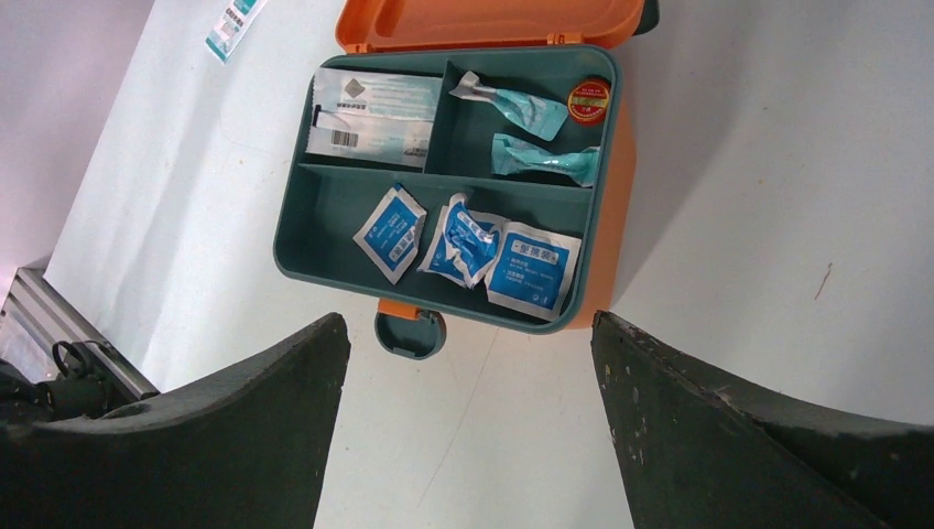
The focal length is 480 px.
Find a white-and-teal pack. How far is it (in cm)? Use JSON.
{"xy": [387, 236], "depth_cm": 31.7}
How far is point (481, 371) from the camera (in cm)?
38.9
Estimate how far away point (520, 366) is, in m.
0.376
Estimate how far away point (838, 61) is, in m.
0.313
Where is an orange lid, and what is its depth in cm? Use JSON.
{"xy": [380, 24], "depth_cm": 35.6}
